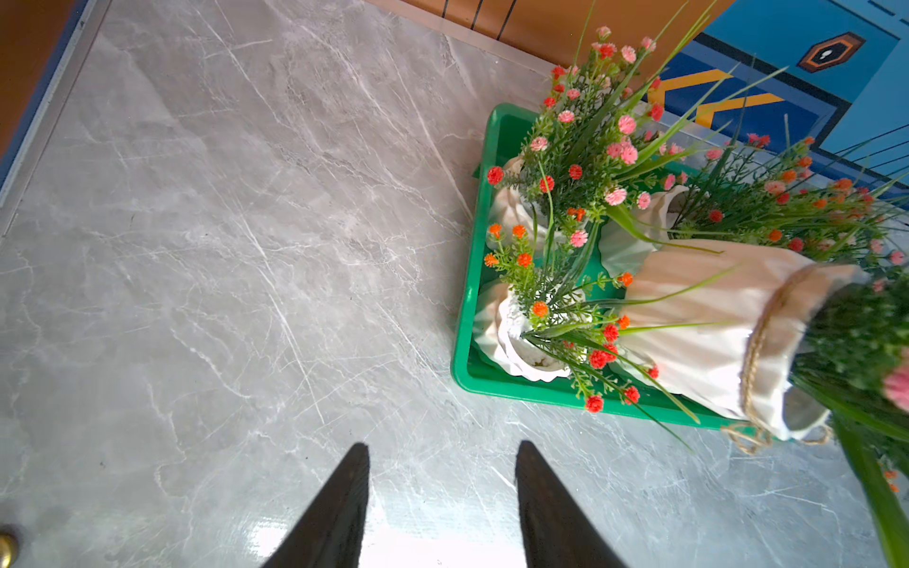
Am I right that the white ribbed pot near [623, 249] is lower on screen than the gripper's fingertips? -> No.
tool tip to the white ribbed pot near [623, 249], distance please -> Estimated at 31.2 centimetres.
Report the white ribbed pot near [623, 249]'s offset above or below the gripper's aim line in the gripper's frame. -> Move the gripper 3.7 centimetres down.
